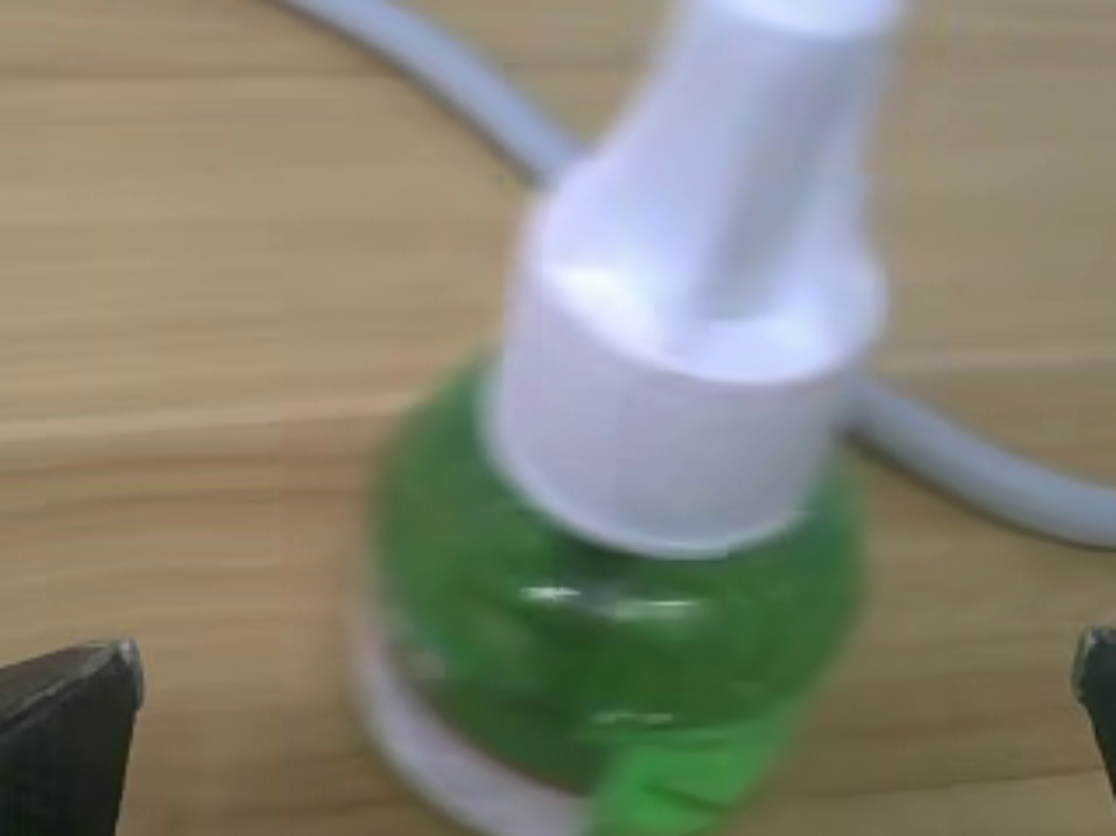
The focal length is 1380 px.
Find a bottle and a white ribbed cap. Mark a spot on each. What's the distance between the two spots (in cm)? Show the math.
Bottle: at (617, 515), depth ≈ 10.3 cm
White ribbed cap: at (694, 323), depth ≈ 9.1 cm
Gap across the image ≈ 1.3 cm
Depth gap = 10.3 - 9.1 = 1.2 cm
Distance = √(gap across the image² + depth gap²) = √(1.3² + 1.2²) = 1.8 cm
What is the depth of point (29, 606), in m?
0.147
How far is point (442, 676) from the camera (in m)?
0.118
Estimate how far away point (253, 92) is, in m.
0.209
